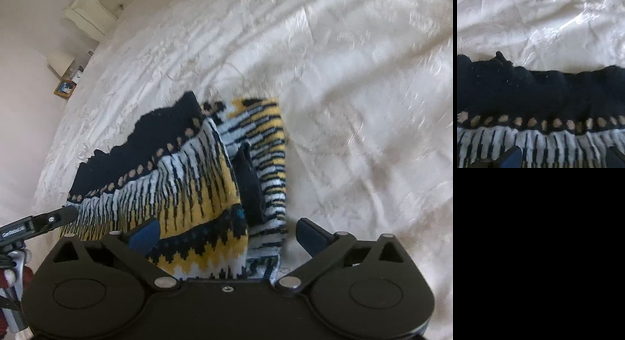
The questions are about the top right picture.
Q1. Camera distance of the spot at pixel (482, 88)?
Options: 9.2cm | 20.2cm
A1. 20.2cm

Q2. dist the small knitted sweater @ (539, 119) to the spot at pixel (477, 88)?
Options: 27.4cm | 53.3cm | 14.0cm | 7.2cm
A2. 7.2cm

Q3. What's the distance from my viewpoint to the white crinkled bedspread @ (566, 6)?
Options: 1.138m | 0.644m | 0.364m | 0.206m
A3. 0.364m

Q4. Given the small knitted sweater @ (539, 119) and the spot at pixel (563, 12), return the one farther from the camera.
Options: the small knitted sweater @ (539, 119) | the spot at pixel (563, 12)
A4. the spot at pixel (563, 12)

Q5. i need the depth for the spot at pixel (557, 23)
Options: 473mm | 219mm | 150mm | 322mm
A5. 322mm

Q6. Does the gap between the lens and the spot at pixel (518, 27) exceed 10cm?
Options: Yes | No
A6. Yes

